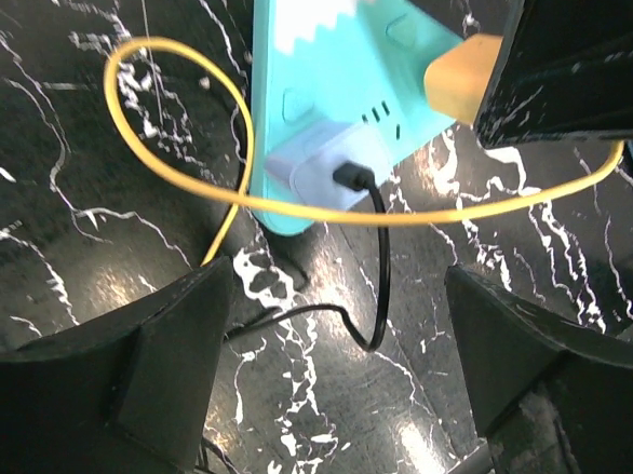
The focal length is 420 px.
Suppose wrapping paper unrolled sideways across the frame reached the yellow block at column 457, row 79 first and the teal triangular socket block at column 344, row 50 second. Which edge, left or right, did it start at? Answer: right
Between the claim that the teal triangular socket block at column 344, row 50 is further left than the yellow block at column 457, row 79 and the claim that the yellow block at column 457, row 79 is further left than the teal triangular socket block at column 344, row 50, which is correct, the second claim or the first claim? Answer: the first claim
